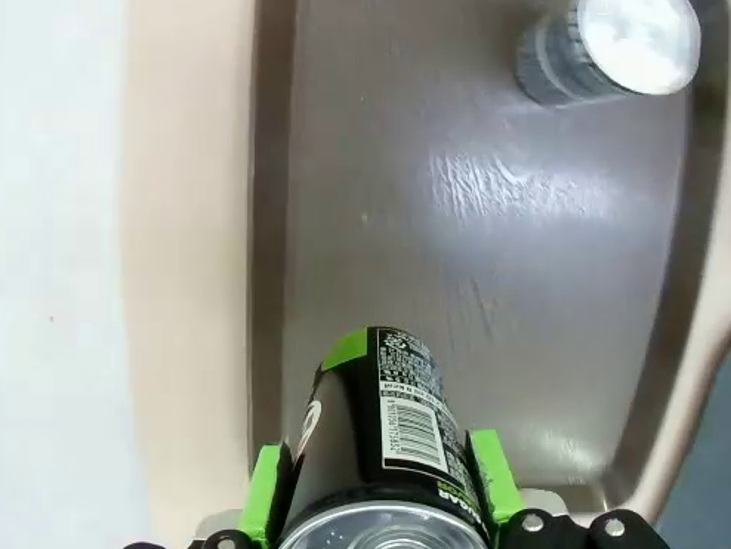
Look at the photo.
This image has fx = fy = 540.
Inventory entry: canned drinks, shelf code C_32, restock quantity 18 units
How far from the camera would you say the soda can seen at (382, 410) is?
14 centimetres
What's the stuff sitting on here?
A shiny grey-brown tray with raised edges.
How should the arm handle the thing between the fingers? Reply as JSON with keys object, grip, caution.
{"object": "black can", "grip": "close evenly on both sides of the body", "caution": "use moderate force so the thin wall doesn't dent"}
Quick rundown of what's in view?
A gripper with green-padded fingers is around a black can with a barcode and green accents. A second, greyish can-like container with a bright silvery top is at the upper right. Both are over a shiny grey-brown tray with raised edges.
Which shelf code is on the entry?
C_32
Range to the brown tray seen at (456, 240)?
32 centimetres
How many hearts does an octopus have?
Three
